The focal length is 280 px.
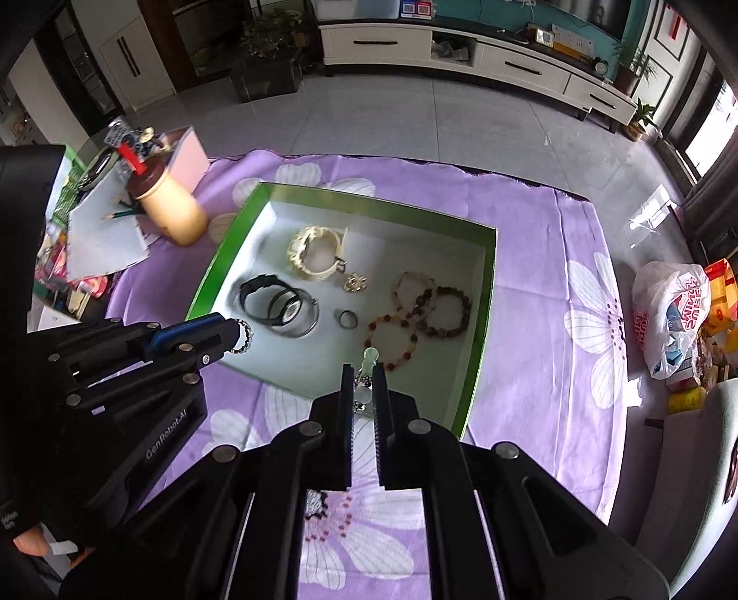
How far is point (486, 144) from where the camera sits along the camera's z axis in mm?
1010

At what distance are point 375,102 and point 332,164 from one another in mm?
1071

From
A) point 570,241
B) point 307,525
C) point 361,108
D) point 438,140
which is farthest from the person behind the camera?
point 361,108

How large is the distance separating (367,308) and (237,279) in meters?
0.159

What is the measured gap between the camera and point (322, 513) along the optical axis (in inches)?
9.18

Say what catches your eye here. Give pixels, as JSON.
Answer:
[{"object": "pale green bead-and-chain bracelet", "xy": [369, 355]}]

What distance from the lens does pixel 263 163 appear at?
0.407 m

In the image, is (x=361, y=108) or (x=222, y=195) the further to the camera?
(x=361, y=108)

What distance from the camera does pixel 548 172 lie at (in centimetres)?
95.3

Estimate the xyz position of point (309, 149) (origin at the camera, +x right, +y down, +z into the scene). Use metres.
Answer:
(-0.227, -0.616, 1.030)

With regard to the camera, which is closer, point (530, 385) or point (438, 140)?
point (530, 385)

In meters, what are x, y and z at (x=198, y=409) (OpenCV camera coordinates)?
(-0.062, 0.041, 0.087)

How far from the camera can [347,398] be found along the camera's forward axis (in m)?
0.092

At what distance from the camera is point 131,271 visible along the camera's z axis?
0.352 metres

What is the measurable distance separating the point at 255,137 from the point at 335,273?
115.8 cm

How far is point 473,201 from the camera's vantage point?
1.194 feet

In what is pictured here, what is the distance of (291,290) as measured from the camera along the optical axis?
305 millimetres

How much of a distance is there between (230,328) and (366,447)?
0.619ft
